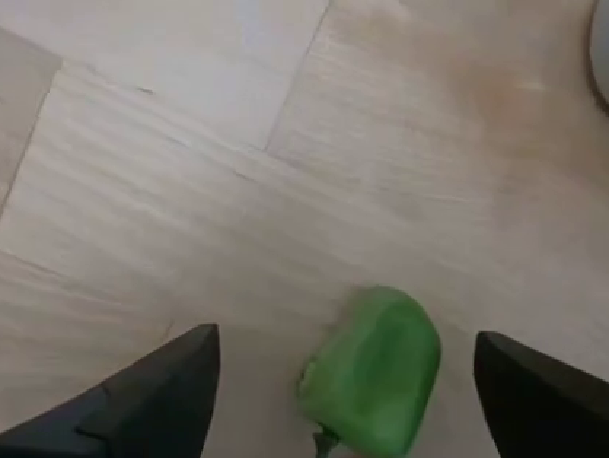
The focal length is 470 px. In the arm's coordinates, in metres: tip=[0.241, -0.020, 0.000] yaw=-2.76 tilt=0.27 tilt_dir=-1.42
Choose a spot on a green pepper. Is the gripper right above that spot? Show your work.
Green pepper: pixel (369, 374)
Spot straight below the gripper: (353, 344)
Gap right in the image ≈ 0.004 m
Gap up in the image ≈ -0.007 m
Image right, in the arm's axes = (cos(yaw), sin(yaw)) = (cos(-2.76), sin(-2.76)) = (-0.928, -0.372)
Image up, in the arm's axes = (-sin(yaw), cos(yaw)) = (0.372, -0.928)
Move = gap right × image right + gap up × image up = 0.004 × (-0.928, -0.372) + (-0.007) × (0.372, -0.928) = (-0.006, 0.005) m
Goal = tip + move = (0.241, -0.020) + (-0.006, 0.005) = (0.235, -0.015) m
Distance to move = √((-0.006)² + 0.005²) = 0.008 m
Lined up (within 0.02 m)? 0.008 < 0.02, so yes
